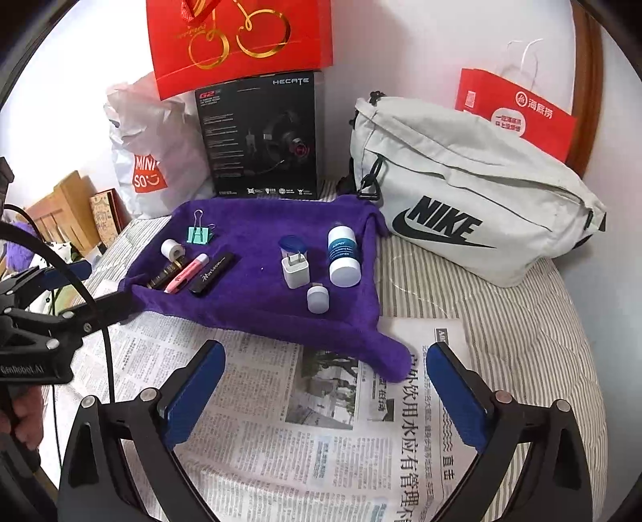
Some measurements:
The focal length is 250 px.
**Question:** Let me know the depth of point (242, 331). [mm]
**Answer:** 254 millimeters

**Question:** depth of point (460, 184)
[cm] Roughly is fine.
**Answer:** 26 centimeters

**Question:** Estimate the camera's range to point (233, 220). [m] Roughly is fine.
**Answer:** 0.38 meters

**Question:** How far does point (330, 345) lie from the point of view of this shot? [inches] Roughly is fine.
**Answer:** 9 inches

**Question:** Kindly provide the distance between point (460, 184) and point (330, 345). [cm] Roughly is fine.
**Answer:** 24 centimeters

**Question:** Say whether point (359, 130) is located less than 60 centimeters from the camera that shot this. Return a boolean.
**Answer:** true

